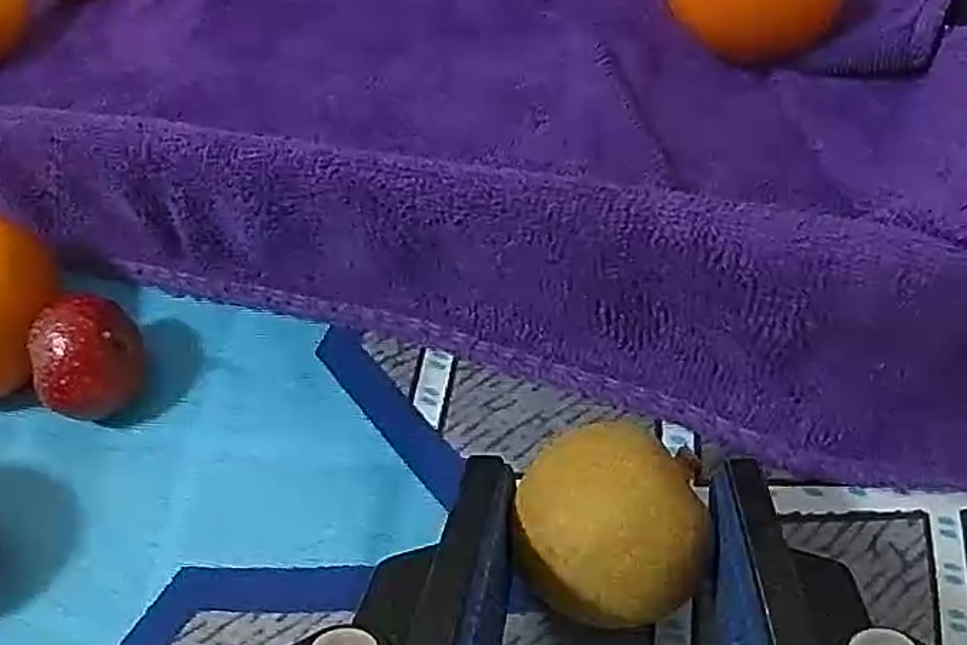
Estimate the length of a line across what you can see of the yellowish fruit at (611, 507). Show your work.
Real span ~ 2.8 cm
Edges: (606, 419), (618, 630)
Span in pixels = sqrt((618 - 606)**2 + (630 - 419)**2) = 211 px
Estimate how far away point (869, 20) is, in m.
0.187
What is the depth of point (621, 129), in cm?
18.4
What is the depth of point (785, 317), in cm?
12.3
